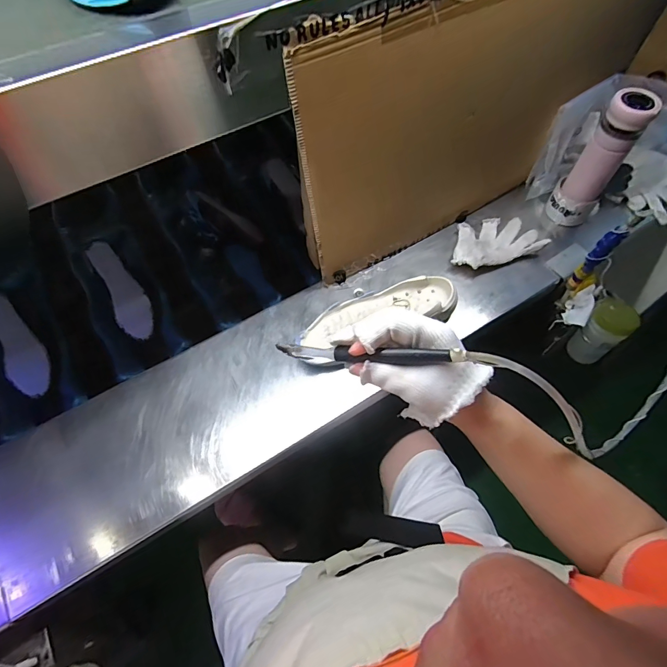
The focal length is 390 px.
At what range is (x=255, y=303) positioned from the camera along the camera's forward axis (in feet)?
2.558

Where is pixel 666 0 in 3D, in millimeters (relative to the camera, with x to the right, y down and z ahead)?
(538, -536, 623)

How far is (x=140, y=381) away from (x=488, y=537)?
0.582 meters

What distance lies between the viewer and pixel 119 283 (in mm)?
745

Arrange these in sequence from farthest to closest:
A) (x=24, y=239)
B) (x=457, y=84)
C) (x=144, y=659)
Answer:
(x=144, y=659) → (x=24, y=239) → (x=457, y=84)

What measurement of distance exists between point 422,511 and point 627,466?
1211 millimetres

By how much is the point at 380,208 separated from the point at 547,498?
52.0cm

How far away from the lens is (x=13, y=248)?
813 millimetres

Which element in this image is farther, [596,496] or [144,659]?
[144,659]

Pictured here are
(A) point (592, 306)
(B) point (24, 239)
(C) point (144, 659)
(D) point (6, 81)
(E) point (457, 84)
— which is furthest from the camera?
(C) point (144, 659)

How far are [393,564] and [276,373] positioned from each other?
15.63 inches

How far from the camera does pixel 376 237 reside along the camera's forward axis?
2.356 ft

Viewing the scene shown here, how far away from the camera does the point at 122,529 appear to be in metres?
0.549

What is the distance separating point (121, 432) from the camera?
611 millimetres

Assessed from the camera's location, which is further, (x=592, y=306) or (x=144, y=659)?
(x=144, y=659)

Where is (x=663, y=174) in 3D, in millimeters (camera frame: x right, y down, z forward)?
(701, -337, 814)

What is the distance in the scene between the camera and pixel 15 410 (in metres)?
0.679

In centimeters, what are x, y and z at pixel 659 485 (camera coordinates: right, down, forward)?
(112.6, 52.1, 129.8)

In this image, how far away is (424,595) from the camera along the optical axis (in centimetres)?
23.4

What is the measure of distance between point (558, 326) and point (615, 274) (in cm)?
53.4

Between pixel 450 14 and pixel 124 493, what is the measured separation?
0.742 meters

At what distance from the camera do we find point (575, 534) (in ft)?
1.077
